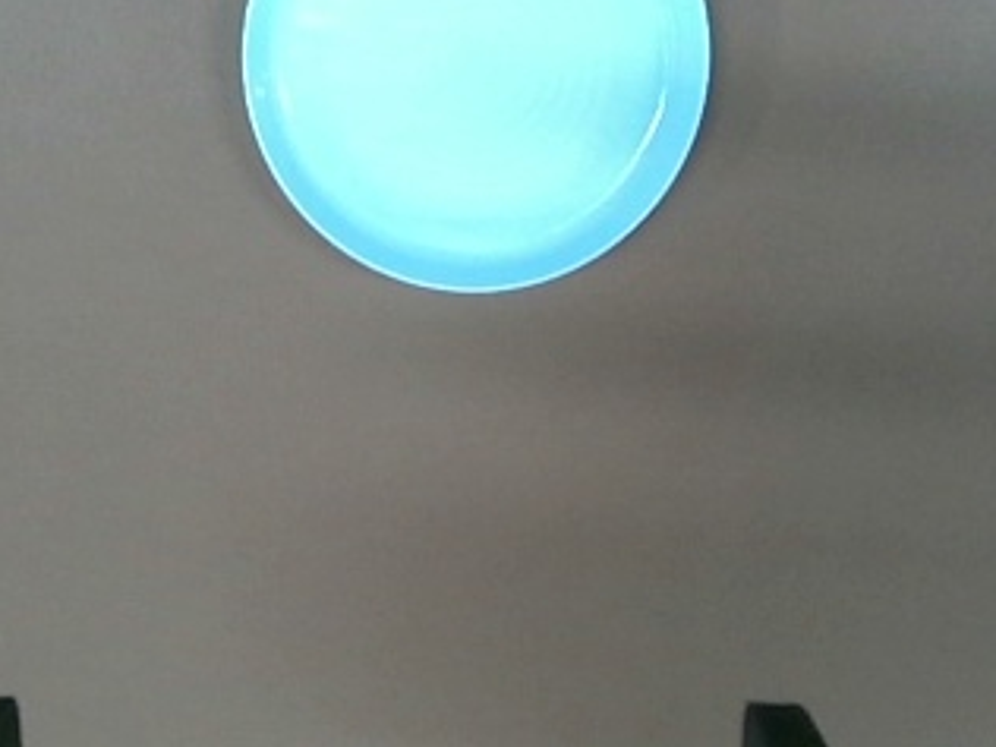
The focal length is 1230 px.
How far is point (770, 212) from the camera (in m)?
0.520
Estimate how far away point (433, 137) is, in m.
0.504
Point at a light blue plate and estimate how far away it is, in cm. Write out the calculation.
Pixel: (480, 11)
Edge pixels: (244, 55), (707, 55)
Apparent span = 707 - 244 = 463 px
Actual span ≈ 18.5 cm
Depth = focal length × actual span / apparent span = 1230 × 18.5 / 463 = 49.1 cm
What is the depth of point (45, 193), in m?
0.513
